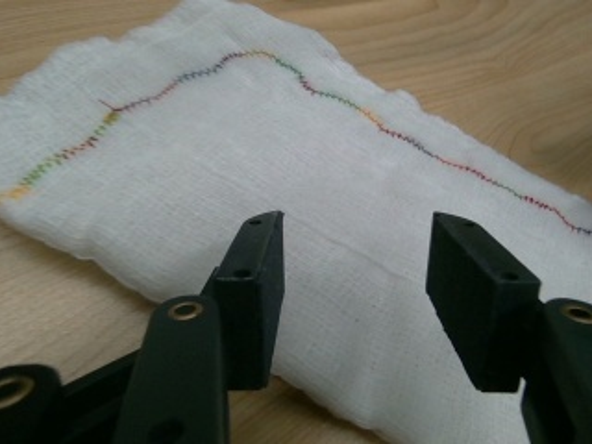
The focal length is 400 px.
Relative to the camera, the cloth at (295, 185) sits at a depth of 15 centimeters.
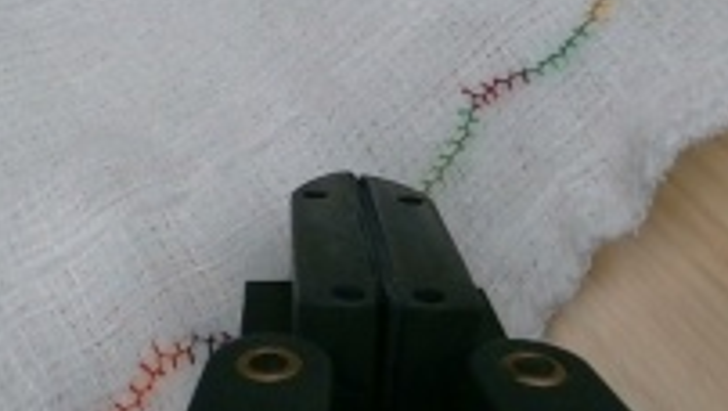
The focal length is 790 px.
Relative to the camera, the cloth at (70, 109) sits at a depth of 12 centimeters.
